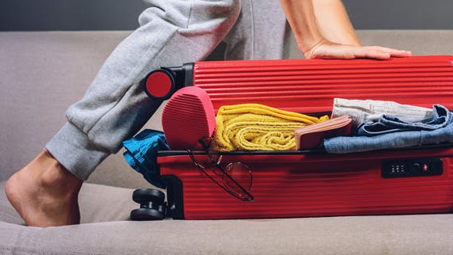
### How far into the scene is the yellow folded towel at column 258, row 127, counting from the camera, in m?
1.31

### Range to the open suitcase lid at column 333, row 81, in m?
1.36

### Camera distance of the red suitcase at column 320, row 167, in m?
1.30

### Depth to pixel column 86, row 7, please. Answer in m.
2.11

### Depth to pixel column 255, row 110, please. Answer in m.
1.31

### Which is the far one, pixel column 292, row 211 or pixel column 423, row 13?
pixel column 423, row 13

